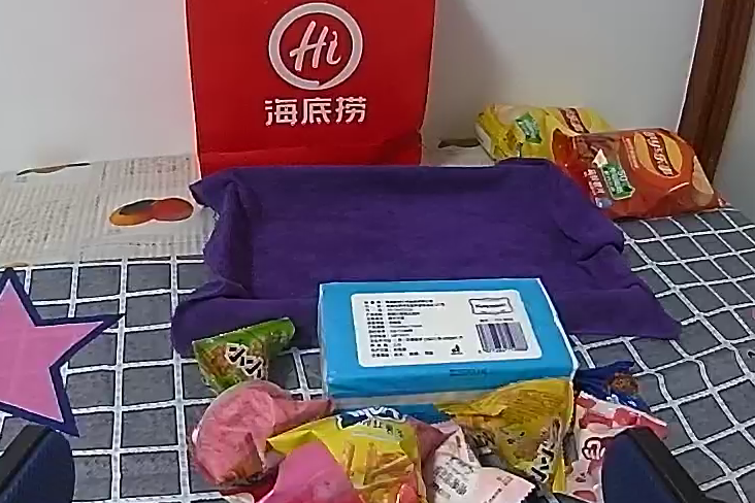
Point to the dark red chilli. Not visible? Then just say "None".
None

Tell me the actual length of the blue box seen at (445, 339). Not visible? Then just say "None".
15.8 cm.

